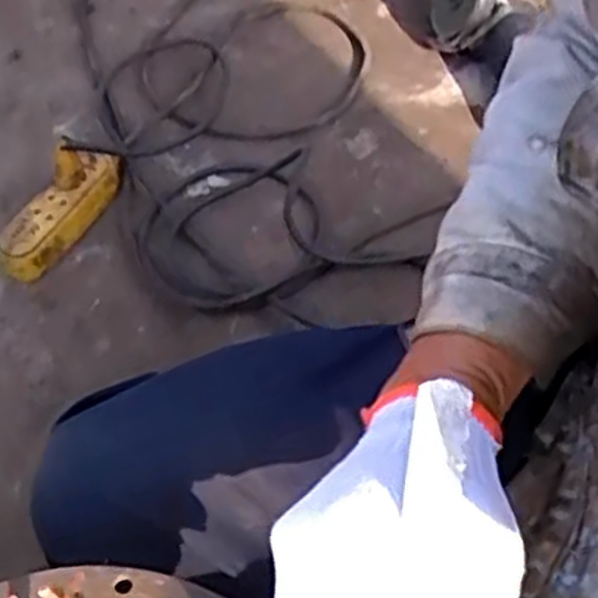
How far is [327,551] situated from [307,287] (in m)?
0.576

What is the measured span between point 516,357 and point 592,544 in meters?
0.095

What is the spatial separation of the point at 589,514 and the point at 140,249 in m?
0.618

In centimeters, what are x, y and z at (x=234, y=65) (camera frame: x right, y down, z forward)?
(-8.2, -27.3, 112.2)

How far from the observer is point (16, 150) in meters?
1.038

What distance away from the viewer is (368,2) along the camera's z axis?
4.018 feet

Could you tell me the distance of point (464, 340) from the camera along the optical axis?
0.419 metres

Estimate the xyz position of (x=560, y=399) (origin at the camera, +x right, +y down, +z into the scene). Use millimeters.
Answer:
(133, 55, 491)

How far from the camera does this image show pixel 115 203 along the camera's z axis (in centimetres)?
97.4

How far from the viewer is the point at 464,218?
1.537ft

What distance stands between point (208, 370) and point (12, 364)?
34.4 cm

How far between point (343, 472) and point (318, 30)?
0.900m

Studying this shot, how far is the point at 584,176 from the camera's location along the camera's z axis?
0.363 meters

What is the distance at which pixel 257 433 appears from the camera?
0.517 m

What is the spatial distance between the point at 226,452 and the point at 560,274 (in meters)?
0.204

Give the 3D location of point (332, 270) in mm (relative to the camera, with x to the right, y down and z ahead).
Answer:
(29, -25, 921)

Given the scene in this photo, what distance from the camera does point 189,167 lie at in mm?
1020

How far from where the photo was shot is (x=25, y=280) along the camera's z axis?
905 millimetres
